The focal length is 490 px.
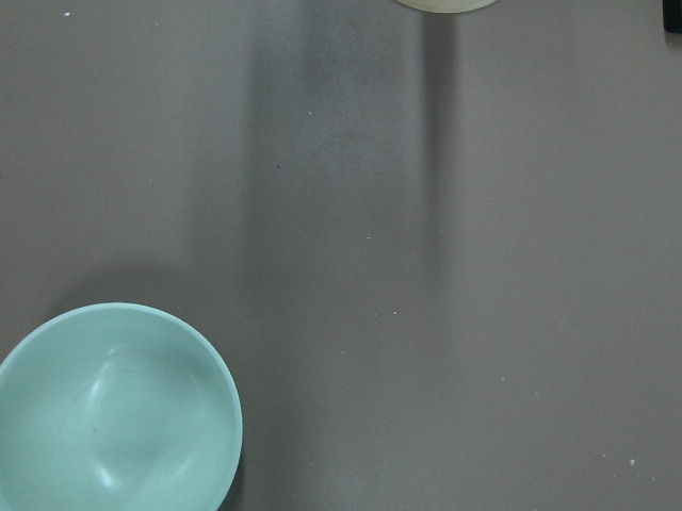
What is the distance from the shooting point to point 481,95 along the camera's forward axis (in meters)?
0.35

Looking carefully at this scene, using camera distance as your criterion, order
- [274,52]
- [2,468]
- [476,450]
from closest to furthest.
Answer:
1. [2,468]
2. [476,450]
3. [274,52]

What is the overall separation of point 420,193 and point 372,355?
11.4 cm

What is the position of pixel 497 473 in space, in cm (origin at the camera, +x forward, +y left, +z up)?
(31.5, -10.0, -14.1)

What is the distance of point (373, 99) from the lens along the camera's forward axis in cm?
34.3

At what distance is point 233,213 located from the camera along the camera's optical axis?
328 millimetres

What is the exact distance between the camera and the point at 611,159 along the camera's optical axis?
1.134 ft

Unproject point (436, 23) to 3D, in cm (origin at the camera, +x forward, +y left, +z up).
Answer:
(35.2, -6.8, 16.5)

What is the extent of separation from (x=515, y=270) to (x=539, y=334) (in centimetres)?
4.5

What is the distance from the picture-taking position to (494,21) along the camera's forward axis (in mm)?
354

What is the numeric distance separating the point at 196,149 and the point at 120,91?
66 mm

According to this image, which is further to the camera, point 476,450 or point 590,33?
point 590,33

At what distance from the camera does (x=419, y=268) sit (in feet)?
1.08

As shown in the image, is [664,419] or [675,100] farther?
[675,100]

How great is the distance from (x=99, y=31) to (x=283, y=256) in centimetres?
20.2

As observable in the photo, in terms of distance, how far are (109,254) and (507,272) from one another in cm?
26.4

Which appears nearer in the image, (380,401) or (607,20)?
(380,401)

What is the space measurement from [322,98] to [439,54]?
9.0 centimetres

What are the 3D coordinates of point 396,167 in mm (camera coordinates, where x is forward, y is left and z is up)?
(337, -38, 59)

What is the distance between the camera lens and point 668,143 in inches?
13.75

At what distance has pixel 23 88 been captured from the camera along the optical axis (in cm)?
33.1

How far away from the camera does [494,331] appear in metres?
0.33

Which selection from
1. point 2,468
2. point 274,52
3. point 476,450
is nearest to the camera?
point 2,468
